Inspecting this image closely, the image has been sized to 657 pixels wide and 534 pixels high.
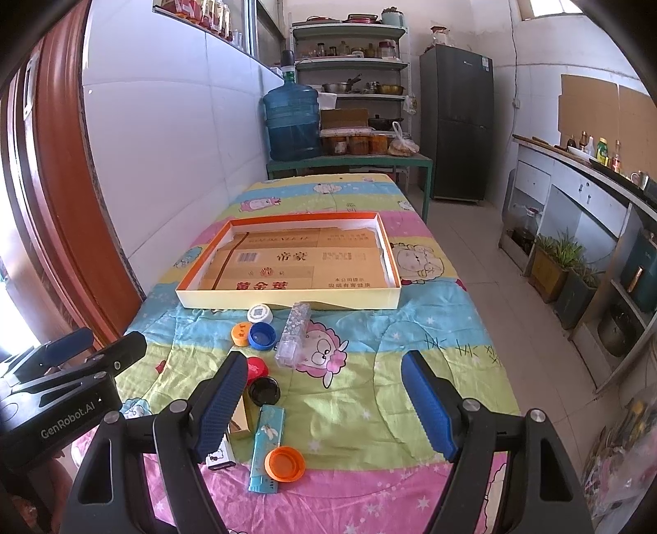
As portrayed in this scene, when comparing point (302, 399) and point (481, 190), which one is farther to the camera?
point (481, 190)

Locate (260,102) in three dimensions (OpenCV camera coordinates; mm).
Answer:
(-309, -873, 933)

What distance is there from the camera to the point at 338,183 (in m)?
0.75

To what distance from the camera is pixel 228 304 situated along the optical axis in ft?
1.03

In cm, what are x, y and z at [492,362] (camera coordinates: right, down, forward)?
(18.4, 8.3, 22.5)

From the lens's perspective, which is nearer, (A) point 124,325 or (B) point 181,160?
(A) point 124,325

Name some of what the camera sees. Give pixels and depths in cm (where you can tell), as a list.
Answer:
- shallow orange-rimmed tray (288,300): 30.2 cm
- white cap (260,313): 29.5 cm
- light blue packet (267,448): 17.2 cm
- orange cap (241,334): 27.2 cm
- black cap (264,390): 21.7 cm
- clear plastic case (292,336)

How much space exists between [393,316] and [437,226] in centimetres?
158.6

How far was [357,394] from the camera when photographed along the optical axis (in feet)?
0.72

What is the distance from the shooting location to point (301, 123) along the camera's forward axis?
1021mm

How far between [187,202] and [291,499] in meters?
0.56

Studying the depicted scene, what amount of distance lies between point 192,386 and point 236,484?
4.54 inches

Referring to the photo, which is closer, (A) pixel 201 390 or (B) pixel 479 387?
(A) pixel 201 390

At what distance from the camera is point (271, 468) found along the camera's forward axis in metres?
0.15

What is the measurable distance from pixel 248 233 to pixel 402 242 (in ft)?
0.99

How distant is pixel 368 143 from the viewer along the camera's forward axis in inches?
43.09

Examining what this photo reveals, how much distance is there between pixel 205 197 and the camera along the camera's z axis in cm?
56.1

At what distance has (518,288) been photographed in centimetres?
106.3
